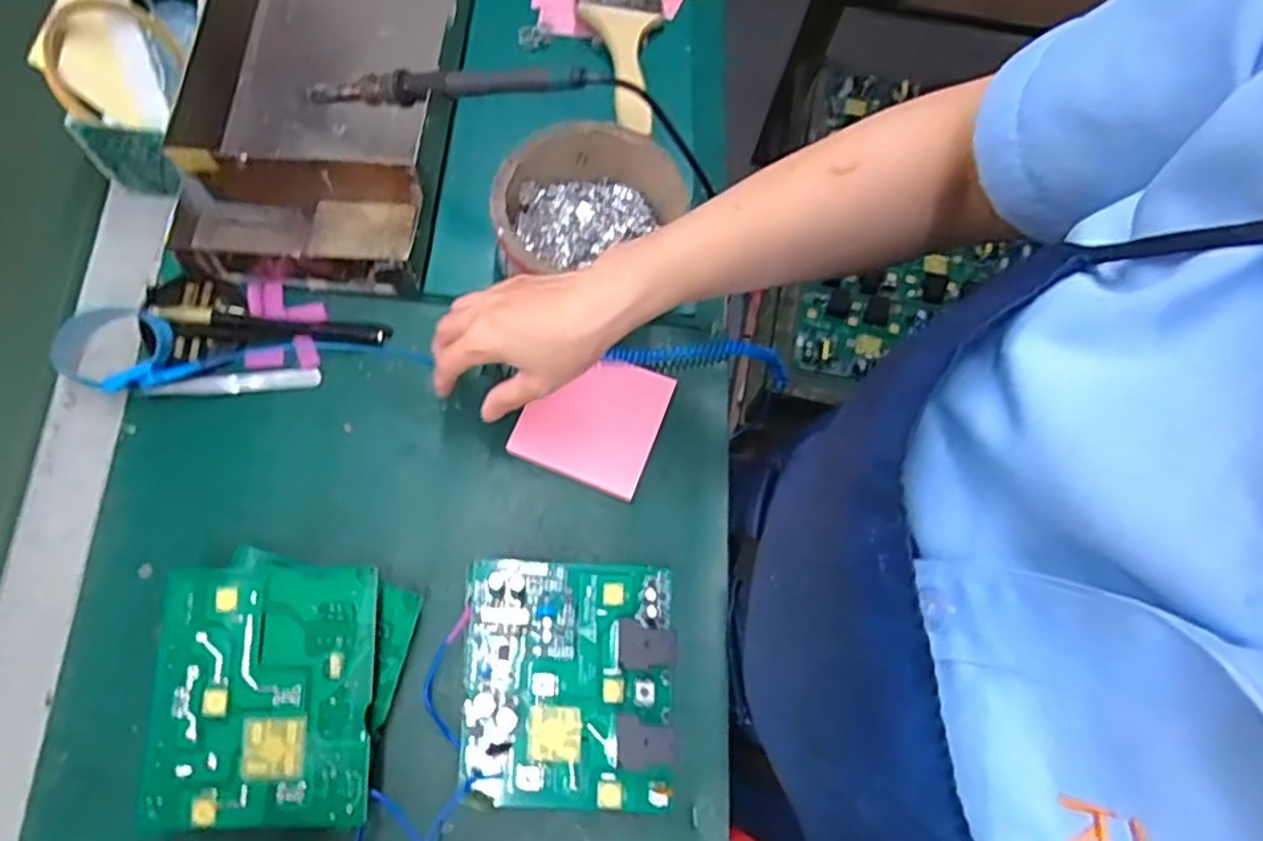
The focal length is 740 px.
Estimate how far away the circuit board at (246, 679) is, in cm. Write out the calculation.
Edges: (254, 557), (254, 829)
True span across the view: about 14.5 cm
Apparent span = 829 - 557 = 272 px
Depth = focal length * true span / apparent span = 740 * 14.5 / 272 = 39.4 cm
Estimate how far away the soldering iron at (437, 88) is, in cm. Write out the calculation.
Edges: (311, 90), (592, 86)
True span across the view: about 18.1 cm
Apparent span = sqrt((592 - 311)^2 + (90 - 86)^2) = 281 px
Depth = focal length * true span / apparent span = 740 * 18.1 / 281 = 47.7 cm
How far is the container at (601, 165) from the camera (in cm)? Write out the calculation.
Edges: (495, 238), (677, 163)
True span across the view: about 13.2 cm
Apparent span = sqrt((677 - 495)^2 + (238 - 163)^2) = 197 px
Depth = focal length * true span / apparent span = 740 * 13.2 / 197 = 49.6 cm
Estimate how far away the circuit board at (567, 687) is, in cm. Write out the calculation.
Edges: (567, 562), (567, 810)
True span across the view: about 14.0 cm
Apparent span = 810 - 562 = 248 px
Depth = focal length * true span / apparent span = 740 * 14.0 / 248 = 41.8 cm
